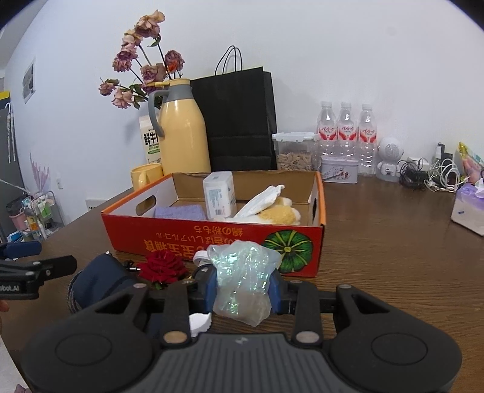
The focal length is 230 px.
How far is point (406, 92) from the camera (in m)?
0.491
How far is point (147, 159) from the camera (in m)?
0.692
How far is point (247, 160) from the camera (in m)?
0.663
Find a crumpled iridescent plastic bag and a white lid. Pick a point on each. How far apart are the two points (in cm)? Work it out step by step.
Crumpled iridescent plastic bag: pixel (242, 278), depth: about 13.2 cm
White lid: pixel (200, 322), depth: about 19.2 cm
Offset in the image plane: about 7.3 cm
Depth offset = 19.2 - 13.2 = 6.0 cm
Total distance = sqrt(offset in the image plane^2 + depth offset^2) = sqrt(7.3^2 + 6.0^2) = 9.4 cm
